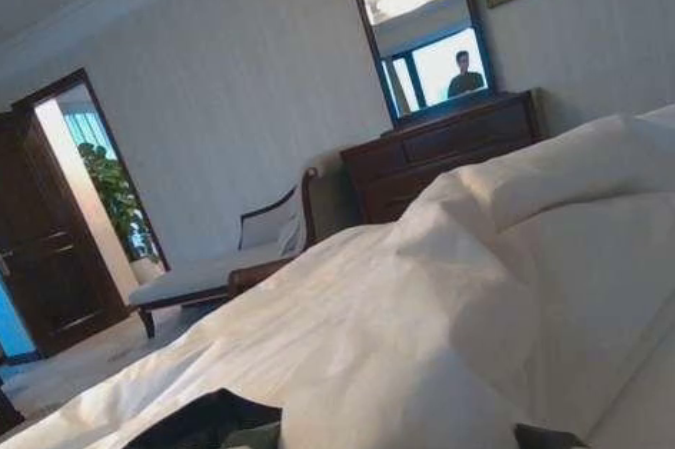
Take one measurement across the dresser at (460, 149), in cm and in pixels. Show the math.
Real size: about 111.8 cm
Edges: (355, 190), (536, 120)
Apparent size = sqrt((536 - 355)^2 + (190 - 120)^2) = 194 px
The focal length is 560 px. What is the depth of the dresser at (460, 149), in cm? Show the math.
Distance from the camera = focal length * real size / apparent size = 560 * 111.8 / 194 = 322.7 cm
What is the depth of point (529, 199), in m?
0.43
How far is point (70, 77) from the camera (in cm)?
439.6
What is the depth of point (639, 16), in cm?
299.5
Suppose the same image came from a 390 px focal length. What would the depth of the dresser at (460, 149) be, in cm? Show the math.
Distance from the camera = focal length * real size / apparent size = 390 * 111.8 / 194 = 224.8 cm
